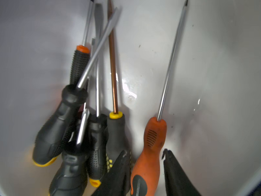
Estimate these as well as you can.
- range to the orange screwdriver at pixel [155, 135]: 10.7 cm
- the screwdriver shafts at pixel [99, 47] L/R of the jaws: Left
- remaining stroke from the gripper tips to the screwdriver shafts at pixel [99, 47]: 3.8 cm
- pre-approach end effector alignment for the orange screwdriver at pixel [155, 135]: 0.9 cm to the right, 0.7 cm up
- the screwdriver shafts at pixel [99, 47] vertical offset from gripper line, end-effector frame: 8.0 cm up
